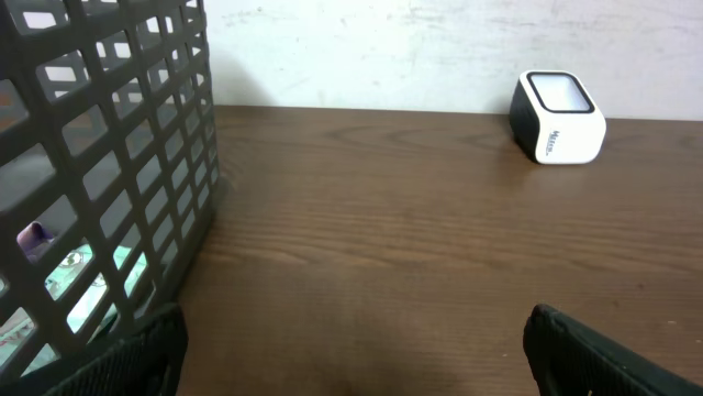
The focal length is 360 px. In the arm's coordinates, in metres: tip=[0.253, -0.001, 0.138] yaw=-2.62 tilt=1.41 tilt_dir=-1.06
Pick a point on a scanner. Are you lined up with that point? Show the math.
Scanner: at (557, 116)
Going straight down, the gripper lands: below the image
Error right in the image ≈ 0.254 m
Error up in the image ≈ 0.357 m
Image right, in the arm's axes = (cos(yaw), sin(yaw)) = (cos(-2.62), sin(-2.62)) = (-0.867, -0.498)
Image up, in the arm's axes = (-sin(yaw), cos(yaw)) = (0.498, -0.867)
Move = error right × image right + error up × image up = 0.254 × (-0.867, -0.498) + 0.357 × (0.498, -0.867) = (-0.042, -0.436) m
Target = tip + move = (0.253, -0.001) + (-0.042, -0.436) = (0.211, -0.437) m
Length of the move = √((-0.042)² + (-0.436)²) = 0.438 m
Lined up (within 0.02 m)? 0.438 ≥ 0.02, so no
